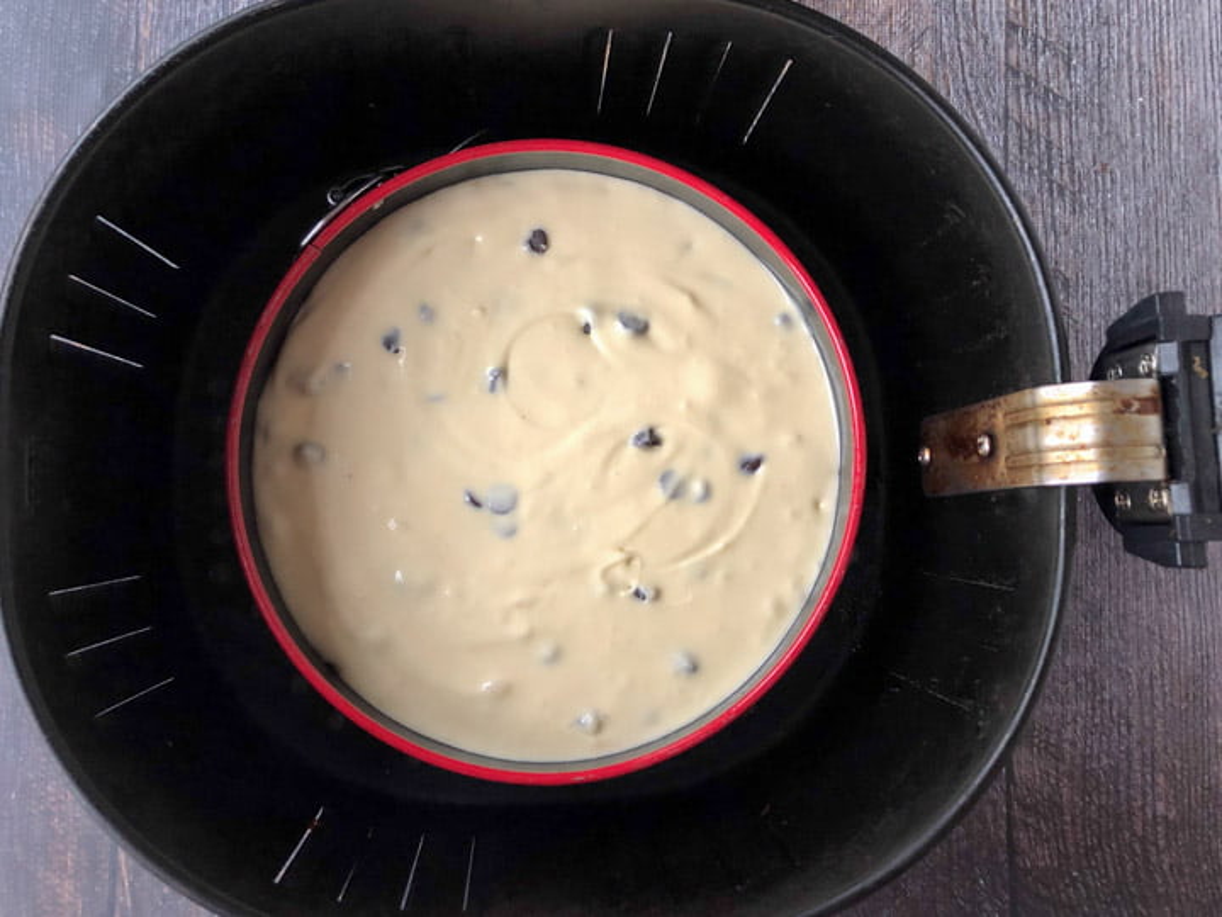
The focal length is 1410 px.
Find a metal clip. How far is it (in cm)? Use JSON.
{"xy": [1048, 438], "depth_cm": 35.7}
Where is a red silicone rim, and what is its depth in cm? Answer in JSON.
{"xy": [302, 654], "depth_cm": 39.3}
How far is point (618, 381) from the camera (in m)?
0.402
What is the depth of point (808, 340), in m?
0.410
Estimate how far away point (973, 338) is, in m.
0.413
